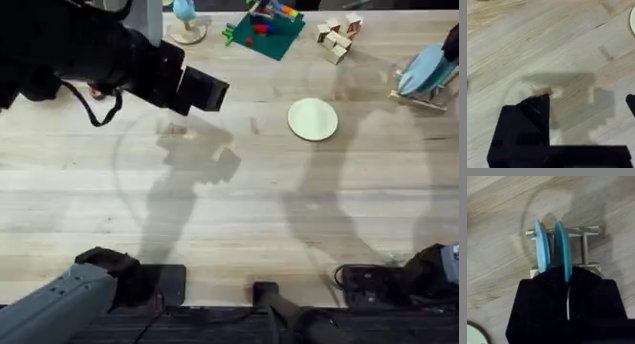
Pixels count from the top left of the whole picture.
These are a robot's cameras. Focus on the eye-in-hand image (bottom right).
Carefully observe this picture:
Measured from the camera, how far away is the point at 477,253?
1.046ft

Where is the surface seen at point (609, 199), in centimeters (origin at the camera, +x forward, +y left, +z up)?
(29.4, -10.4, 10.8)

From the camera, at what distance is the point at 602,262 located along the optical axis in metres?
0.313

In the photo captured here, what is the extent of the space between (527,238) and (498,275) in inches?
3.42

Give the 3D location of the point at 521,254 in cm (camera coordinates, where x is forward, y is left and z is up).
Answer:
(31.6, 5.3, 1.1)

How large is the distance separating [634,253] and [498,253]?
251 millimetres

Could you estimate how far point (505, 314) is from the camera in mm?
336

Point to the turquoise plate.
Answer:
(562, 250)

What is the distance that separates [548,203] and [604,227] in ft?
0.359

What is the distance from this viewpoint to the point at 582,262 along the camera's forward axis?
31.0 cm

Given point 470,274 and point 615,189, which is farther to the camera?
point 470,274

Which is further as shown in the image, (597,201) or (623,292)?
(623,292)

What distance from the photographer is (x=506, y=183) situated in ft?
0.974

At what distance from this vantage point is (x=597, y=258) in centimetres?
31.2

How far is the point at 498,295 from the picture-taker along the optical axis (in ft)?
1.084

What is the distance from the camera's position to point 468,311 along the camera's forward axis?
0.338 metres

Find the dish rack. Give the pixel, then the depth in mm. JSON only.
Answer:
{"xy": [584, 250], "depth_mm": 304}

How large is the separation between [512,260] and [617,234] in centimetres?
19.9
